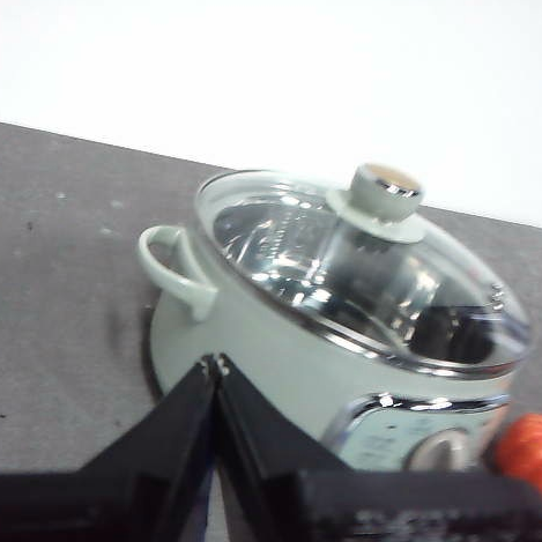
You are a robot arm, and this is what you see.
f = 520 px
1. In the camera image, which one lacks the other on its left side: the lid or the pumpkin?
the lid
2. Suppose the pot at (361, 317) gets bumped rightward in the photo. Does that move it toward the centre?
no
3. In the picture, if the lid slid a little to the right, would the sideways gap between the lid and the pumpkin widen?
no
